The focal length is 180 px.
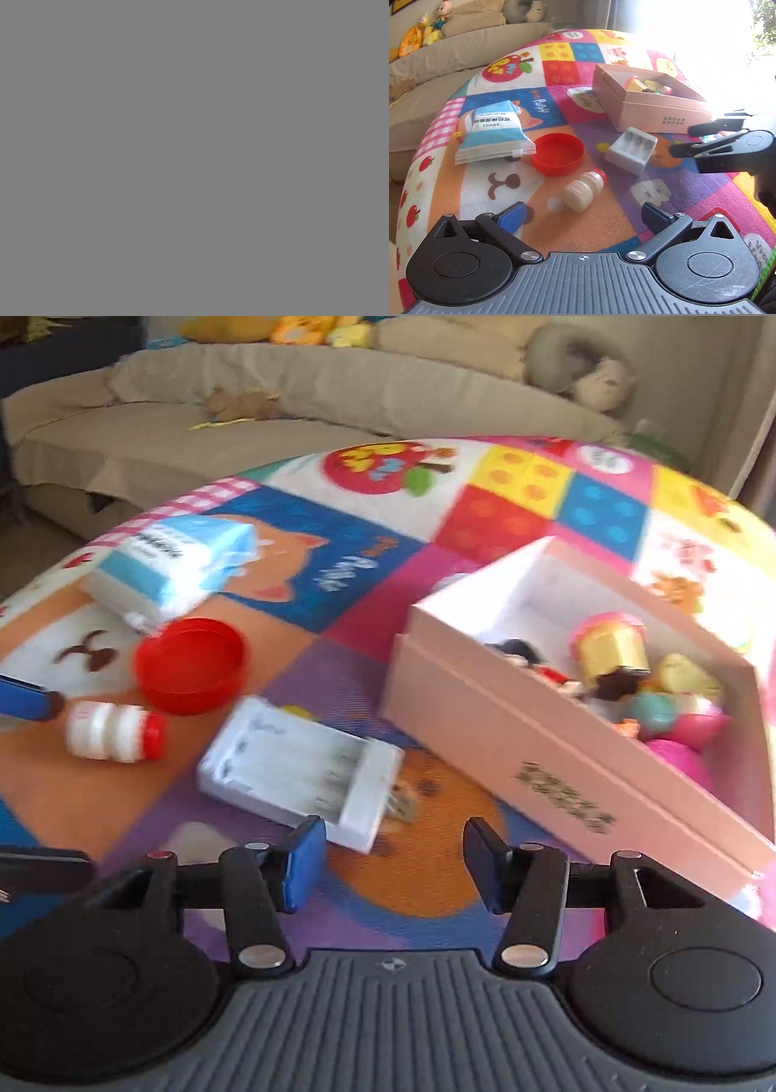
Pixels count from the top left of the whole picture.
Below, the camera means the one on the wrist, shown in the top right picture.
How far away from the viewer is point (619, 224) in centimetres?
15.5

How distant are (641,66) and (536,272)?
64.6cm

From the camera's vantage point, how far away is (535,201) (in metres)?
0.166

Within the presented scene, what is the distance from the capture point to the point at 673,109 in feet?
0.824

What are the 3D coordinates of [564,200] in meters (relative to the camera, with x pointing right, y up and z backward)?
(-0.016, -0.036, -0.156)

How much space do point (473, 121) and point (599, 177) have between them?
0.556ft

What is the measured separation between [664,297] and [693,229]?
55mm

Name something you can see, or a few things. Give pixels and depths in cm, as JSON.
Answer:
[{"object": "small bottle", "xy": [584, 191], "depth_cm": 15.2}, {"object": "patchwork mat", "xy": [558, 72], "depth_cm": 43.2}]

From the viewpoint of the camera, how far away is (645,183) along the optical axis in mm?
196

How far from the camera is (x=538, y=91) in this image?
0.385 m

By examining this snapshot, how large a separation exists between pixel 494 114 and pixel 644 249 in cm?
21.5

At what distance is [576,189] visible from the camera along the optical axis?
0.494ft

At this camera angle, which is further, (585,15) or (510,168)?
(585,15)

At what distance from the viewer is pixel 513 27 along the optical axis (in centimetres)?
86.0

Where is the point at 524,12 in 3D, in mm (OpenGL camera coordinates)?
(-396, 989, -870)

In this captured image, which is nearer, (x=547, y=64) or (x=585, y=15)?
(x=547, y=64)

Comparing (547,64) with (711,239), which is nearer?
(711,239)

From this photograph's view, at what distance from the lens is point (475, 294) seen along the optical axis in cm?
3.5
